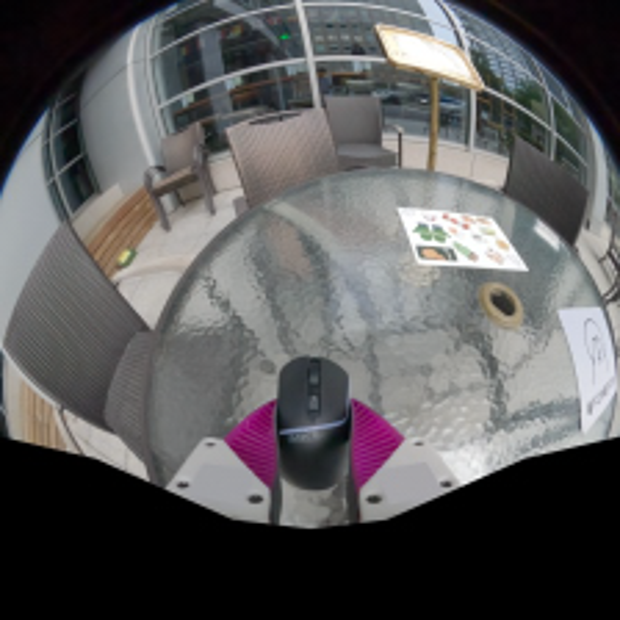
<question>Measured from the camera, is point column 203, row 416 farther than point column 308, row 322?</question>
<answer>no</answer>
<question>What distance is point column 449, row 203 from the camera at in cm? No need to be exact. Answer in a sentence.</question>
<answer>Point column 449, row 203 sits 40cm from the camera.</answer>
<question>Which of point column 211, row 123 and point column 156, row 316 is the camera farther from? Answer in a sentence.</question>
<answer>In this photo, of point column 211, row 123 and point column 156, row 316, the more distant one is point column 211, row 123.</answer>
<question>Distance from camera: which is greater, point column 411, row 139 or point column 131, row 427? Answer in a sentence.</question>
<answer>Seen from the camera, of point column 411, row 139 and point column 131, row 427 the further one is point column 411, row 139.</answer>
